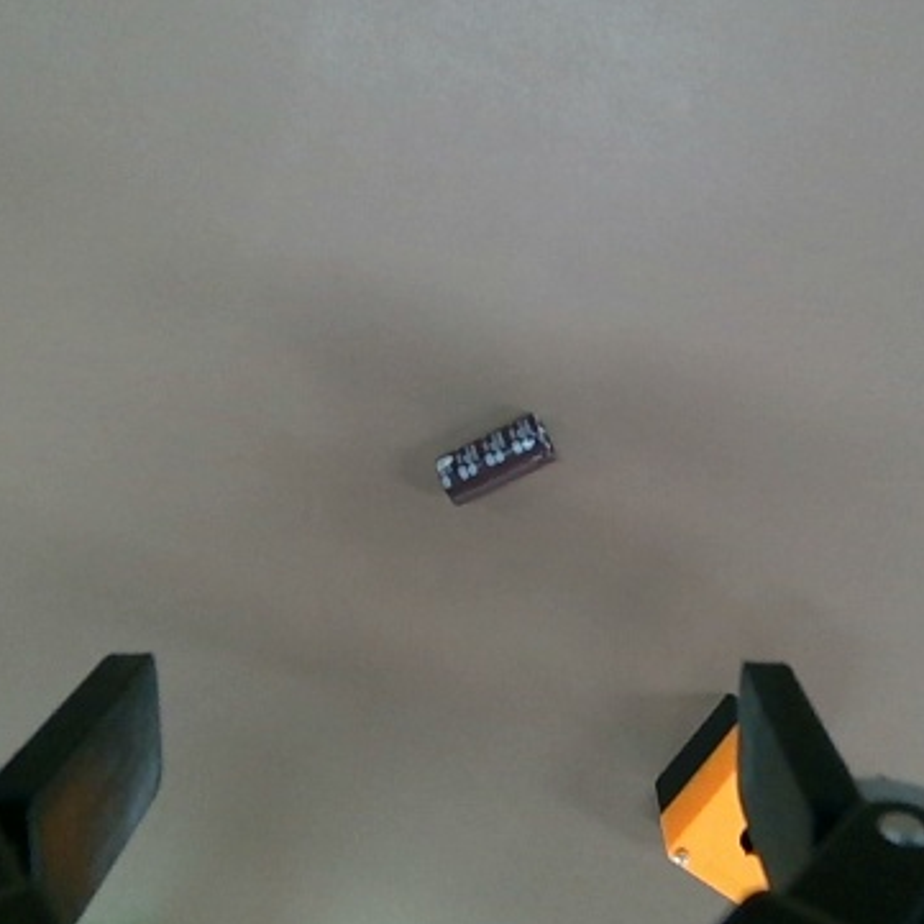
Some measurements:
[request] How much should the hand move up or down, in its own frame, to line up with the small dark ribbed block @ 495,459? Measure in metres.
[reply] down 0.057
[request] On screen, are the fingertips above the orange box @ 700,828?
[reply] yes
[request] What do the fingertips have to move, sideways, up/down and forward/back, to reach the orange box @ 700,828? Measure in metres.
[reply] right 0.110; down 0.255; forward 0.344
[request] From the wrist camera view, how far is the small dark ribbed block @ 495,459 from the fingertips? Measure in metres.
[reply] 0.379
